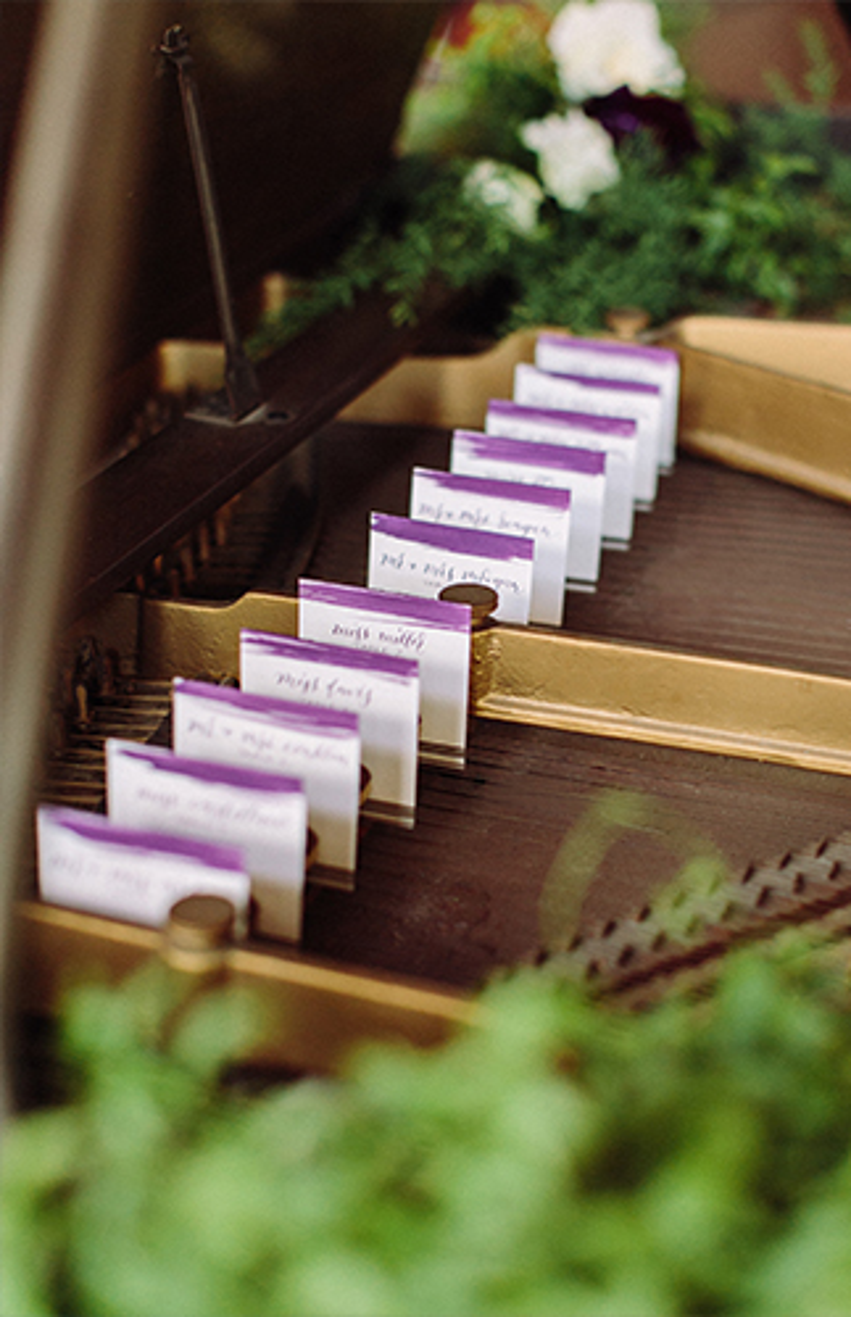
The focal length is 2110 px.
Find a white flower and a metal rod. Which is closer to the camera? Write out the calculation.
White flower: pixel (573, 156), depth ≈ 153.9 cm
Metal rod: pixel (214, 238), depth ≈ 114.6 cm
Comparison: 114.6 < 153.9
Answer: metal rod
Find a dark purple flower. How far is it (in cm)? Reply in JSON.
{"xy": [646, 119], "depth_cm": 152.8}
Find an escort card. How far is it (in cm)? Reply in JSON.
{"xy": [130, 867], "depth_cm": 82.5}
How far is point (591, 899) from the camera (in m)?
0.91
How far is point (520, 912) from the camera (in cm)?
89.8
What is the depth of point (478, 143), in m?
1.68
